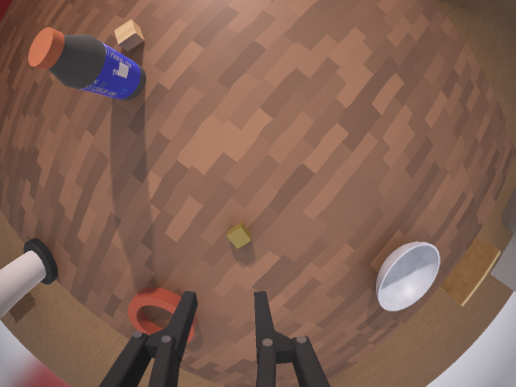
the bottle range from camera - 11.7cm.
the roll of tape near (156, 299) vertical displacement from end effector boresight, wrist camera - Down: 10.5cm.
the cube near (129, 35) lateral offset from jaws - Left: 12.1cm.
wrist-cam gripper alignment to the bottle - Left: 11.1cm, up: 16.2cm.
